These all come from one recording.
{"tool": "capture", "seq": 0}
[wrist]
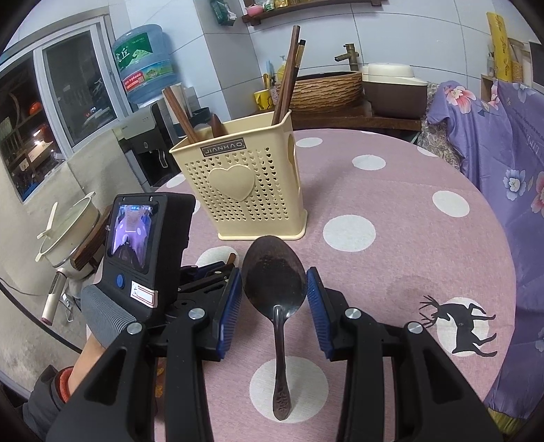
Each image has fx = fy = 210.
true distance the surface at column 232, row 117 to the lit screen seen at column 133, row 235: 0.935 m.
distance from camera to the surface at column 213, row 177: 0.238 m.
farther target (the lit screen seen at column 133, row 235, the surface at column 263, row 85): The surface at column 263, row 85.
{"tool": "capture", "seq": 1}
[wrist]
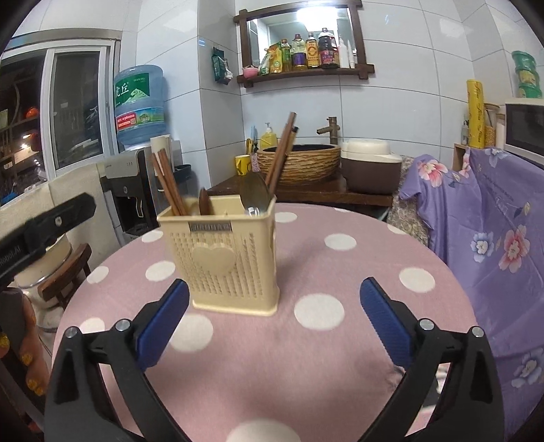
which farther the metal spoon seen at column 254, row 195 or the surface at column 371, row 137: The surface at column 371, row 137.
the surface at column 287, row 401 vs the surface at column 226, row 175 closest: The surface at column 287, row 401.
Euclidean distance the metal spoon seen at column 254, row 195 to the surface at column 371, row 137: 1.040 m.
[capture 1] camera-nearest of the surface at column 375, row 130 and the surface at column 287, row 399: The surface at column 287, row 399.
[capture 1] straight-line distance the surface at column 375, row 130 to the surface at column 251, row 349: 1.158 m.
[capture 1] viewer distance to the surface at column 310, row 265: 0.381 m.
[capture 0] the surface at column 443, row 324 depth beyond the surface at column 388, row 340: 0.077 m.
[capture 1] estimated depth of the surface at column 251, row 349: 0.230 m.
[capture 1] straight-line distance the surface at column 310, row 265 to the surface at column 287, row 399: 0.248 m.
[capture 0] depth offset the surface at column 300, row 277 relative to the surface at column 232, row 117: -0.787 m.
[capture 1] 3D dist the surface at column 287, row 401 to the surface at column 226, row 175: 1.066 m.
